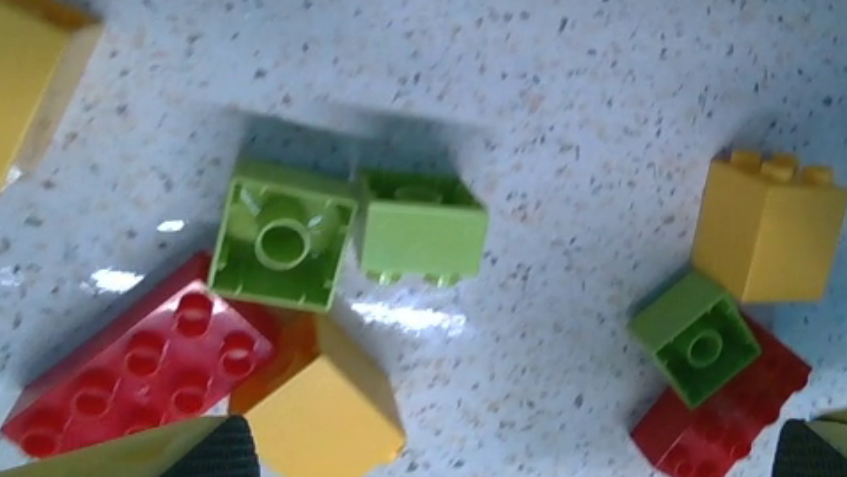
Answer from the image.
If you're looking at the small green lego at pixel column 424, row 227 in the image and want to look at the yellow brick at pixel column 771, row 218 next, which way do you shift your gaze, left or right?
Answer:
right
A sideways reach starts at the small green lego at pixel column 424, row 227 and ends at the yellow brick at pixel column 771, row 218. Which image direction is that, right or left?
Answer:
right
